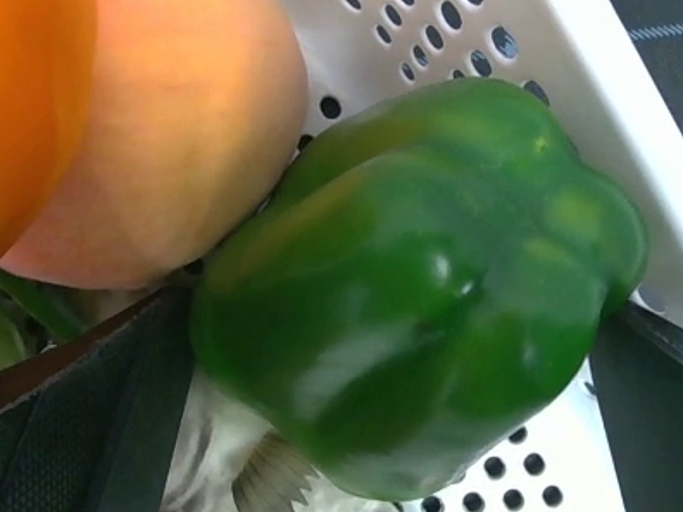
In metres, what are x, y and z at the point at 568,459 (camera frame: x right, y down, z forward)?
(0.068, 0.061, 0.201)

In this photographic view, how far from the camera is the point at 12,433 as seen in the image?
82 millimetres

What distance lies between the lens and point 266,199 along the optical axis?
135 mm

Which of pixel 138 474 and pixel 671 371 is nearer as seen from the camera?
pixel 671 371

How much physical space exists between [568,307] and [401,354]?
0.027 metres

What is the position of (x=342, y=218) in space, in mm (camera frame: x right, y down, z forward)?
(0, -6, 105)

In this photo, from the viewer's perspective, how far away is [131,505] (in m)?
0.117

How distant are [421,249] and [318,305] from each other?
0.76 inches

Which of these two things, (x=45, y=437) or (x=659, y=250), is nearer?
(x=45, y=437)

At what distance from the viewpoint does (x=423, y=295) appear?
9.9 cm

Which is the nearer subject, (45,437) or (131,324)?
(45,437)

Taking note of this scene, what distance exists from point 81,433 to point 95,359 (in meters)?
0.011

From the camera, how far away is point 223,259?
0.414ft

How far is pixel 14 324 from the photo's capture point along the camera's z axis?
149 millimetres

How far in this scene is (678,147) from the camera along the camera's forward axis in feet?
0.362

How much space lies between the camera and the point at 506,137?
10.6 cm

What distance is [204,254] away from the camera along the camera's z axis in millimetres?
136

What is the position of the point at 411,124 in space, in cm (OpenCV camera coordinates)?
(1.2, -2.2, 11.1)

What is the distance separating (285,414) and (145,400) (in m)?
0.024

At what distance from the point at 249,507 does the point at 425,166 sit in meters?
0.094
